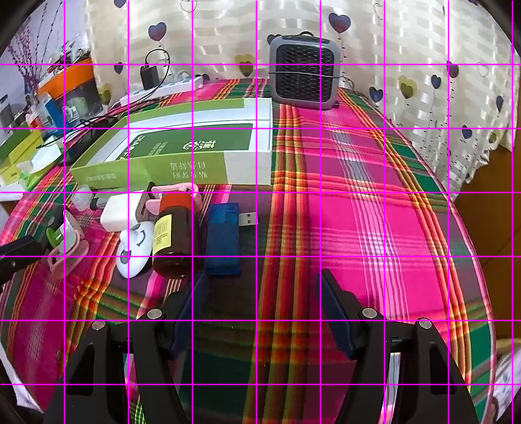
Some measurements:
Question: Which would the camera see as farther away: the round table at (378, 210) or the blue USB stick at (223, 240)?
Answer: The round table

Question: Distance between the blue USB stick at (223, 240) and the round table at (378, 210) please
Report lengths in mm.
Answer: 132 millimetres

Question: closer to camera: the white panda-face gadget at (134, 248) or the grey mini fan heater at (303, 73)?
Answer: The white panda-face gadget

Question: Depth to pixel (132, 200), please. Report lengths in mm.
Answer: 144 millimetres

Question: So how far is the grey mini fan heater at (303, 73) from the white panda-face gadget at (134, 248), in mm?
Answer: 323 millimetres

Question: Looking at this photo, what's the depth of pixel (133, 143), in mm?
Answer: 254 millimetres

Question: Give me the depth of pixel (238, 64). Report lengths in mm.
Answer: 476 millimetres

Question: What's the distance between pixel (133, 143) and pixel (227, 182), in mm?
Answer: 194 millimetres

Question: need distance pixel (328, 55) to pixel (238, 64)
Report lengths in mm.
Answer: 338 millimetres

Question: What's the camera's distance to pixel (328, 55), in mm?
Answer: 240 millimetres

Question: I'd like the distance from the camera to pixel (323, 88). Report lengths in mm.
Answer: 279 millimetres

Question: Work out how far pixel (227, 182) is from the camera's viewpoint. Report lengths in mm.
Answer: 179 millimetres

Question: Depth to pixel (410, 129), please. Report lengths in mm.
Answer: 501 millimetres

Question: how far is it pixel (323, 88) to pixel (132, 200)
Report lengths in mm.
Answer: 311 millimetres

